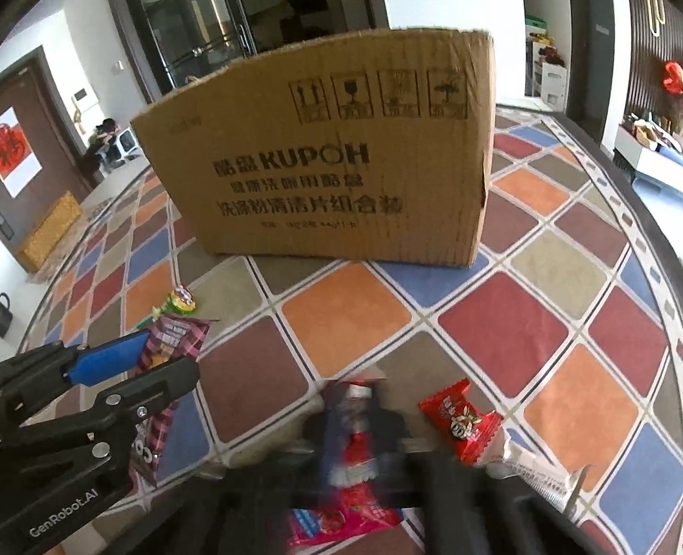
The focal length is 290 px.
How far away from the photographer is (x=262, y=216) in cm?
20.0

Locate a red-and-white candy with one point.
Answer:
(356, 445)

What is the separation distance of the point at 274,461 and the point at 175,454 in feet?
0.409

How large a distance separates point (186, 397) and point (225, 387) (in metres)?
0.034

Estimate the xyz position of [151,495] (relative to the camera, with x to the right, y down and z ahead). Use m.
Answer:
(-0.129, 0.137, 0.123)

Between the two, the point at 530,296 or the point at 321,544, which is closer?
the point at 321,544

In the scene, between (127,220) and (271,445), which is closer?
(271,445)

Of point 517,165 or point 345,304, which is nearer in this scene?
point 345,304

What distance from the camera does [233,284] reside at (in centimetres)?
22.9

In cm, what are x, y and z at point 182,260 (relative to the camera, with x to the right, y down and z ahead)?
(-16.4, -2.1, 27.3)

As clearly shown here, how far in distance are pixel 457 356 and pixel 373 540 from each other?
0.109 metres

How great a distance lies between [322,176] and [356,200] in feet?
0.079

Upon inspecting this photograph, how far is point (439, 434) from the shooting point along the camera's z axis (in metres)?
0.126

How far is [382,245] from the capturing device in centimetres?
19.3

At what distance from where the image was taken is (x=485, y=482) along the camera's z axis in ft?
0.195

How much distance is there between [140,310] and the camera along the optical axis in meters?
0.240

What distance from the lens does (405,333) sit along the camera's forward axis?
16.9cm

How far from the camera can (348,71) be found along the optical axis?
10.8 cm
